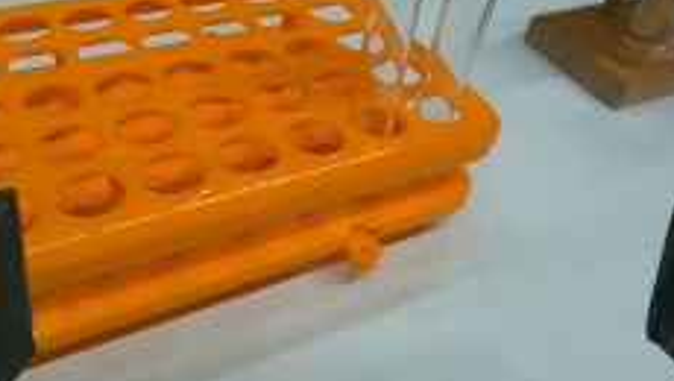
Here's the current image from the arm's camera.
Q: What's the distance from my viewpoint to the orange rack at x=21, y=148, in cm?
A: 17.0
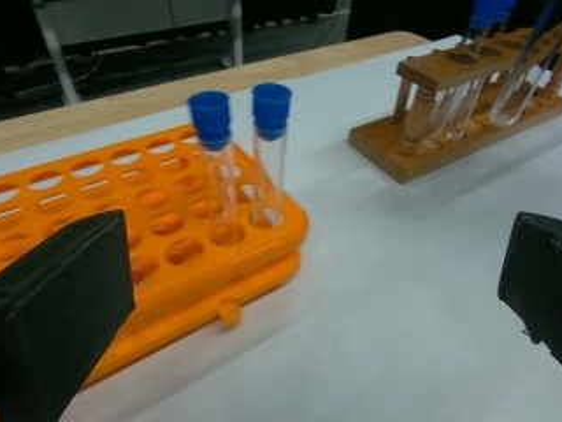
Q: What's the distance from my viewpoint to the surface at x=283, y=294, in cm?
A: 22.1
